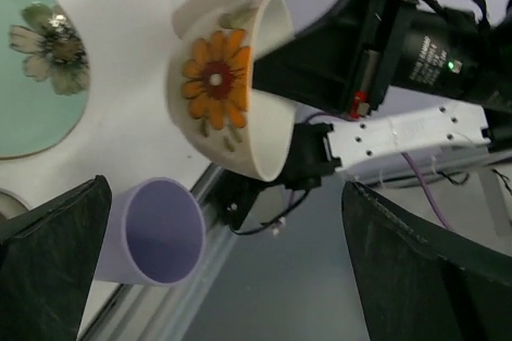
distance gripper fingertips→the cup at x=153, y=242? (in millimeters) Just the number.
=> 270
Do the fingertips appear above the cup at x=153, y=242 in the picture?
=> yes
